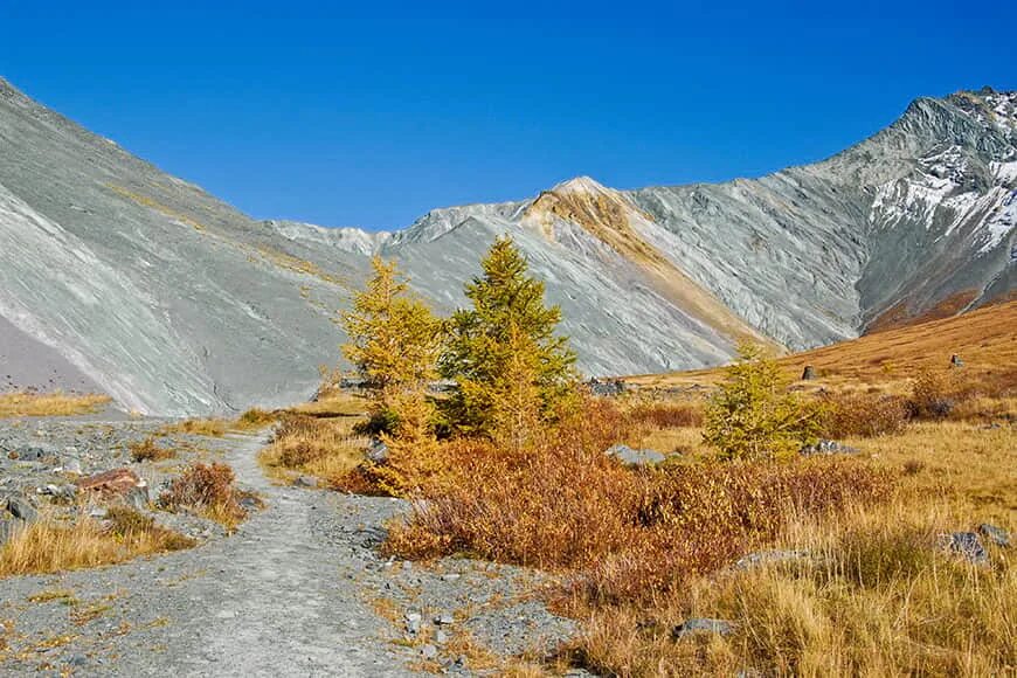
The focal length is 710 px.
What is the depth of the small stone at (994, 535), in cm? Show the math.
Endpoints: (978, 526), (1011, 542)
Physical size ≈ 44.1 cm
Apparent size = √((1011 - 978)² + (542 - 526)²) = 37 px
Distance from the camera = focal length × physical size / apparent size = 710 × 44.1 / 37 = 846.2 cm
